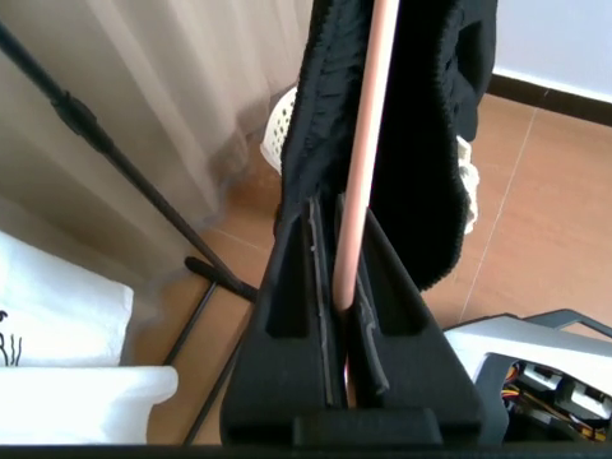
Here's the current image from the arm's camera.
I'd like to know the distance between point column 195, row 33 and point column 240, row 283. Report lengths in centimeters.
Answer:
65.3 cm
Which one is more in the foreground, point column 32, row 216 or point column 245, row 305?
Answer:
Point column 32, row 216
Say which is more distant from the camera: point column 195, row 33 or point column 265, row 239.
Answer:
Point column 265, row 239
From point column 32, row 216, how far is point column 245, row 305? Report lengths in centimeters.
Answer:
60.6 cm
